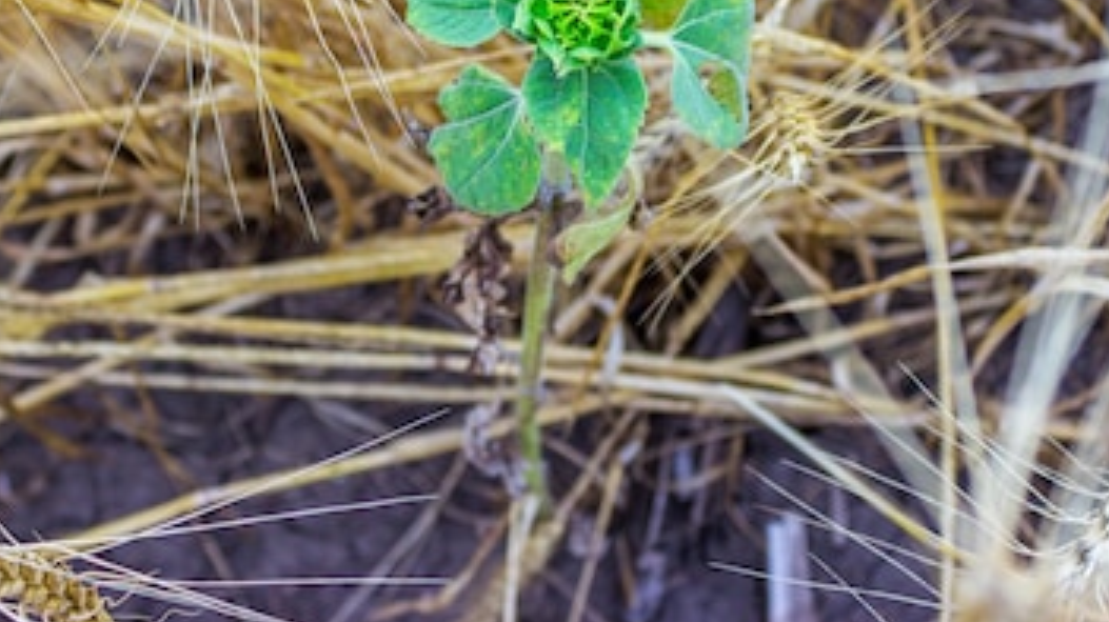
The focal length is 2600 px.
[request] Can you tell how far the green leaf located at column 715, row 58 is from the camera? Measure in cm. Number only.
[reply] 71.9
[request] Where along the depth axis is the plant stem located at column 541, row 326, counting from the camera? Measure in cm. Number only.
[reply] 80.9
